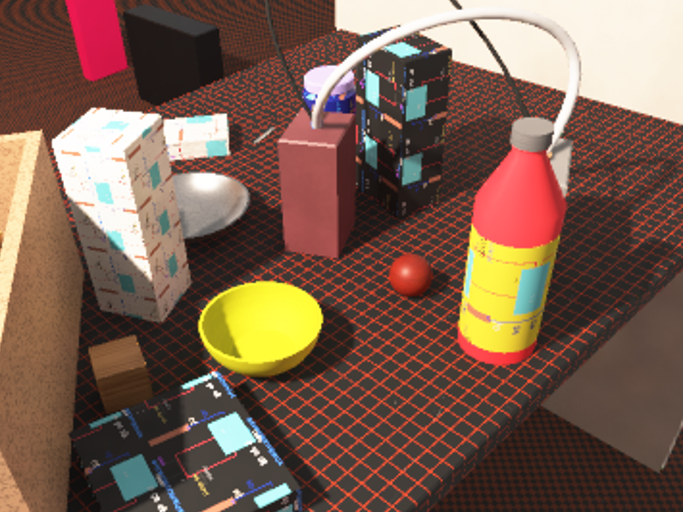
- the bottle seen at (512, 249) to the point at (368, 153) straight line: 320 mm
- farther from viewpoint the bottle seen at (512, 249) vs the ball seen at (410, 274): The ball
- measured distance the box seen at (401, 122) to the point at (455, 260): 157 mm
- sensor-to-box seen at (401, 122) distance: 795 mm
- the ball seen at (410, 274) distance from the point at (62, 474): 370 mm
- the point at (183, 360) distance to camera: 673 mm
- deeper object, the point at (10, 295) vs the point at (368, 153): The point at (368, 153)
